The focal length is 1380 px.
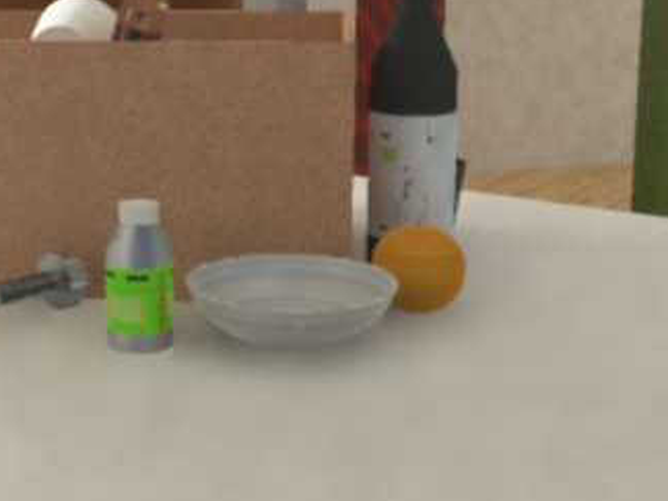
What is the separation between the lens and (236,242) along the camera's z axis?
1150 mm

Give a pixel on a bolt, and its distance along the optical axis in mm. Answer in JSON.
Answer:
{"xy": [50, 283], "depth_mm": 1111}

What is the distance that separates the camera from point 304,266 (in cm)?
114.7

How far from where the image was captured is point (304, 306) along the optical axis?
1.130 metres

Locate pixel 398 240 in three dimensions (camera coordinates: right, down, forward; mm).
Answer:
(52, -9, 1129)

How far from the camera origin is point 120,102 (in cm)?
111.9

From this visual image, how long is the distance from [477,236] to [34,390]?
590mm

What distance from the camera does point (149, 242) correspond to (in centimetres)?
101.6

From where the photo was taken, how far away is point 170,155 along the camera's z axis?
113.1cm

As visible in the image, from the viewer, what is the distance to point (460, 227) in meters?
1.442

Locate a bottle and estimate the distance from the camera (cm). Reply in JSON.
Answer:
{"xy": [139, 281], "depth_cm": 101.6}

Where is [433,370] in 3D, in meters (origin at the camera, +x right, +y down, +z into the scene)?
(0.071, 0.085, 1.021)

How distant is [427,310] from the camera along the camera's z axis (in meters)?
1.138

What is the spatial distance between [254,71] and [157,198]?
0.135m

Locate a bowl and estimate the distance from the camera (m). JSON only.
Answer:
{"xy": [291, 291], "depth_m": 1.139}
